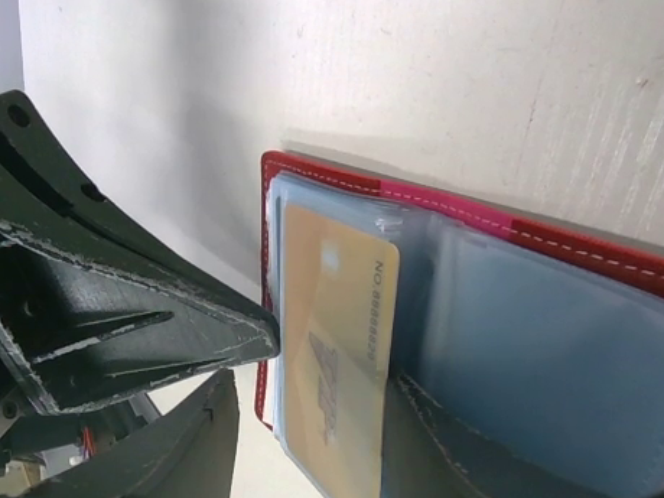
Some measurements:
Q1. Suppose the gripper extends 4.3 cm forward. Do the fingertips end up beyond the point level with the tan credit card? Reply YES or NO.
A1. YES

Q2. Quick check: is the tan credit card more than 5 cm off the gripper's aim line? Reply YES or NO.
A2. NO

